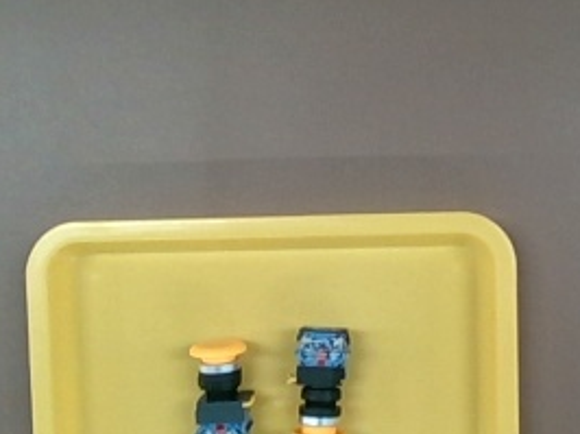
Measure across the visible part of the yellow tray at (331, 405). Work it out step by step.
Real size: about 33.3 cm
Opposite edges: (33, 412), (517, 401)
Apparent size = sqrt((517 - 33)^2 + (412 - 401)^2) = 484 px
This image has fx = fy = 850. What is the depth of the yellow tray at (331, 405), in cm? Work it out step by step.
Depth = focal length * real size / apparent size = 850 * 33.3 / 484 = 58.5 cm
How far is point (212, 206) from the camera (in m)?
0.601
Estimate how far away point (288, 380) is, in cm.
59.9
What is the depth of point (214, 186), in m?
0.600
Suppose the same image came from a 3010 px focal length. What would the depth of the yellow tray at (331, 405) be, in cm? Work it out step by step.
Depth = focal length * real size / apparent size = 3010 * 33.3 / 484 = 207.1 cm
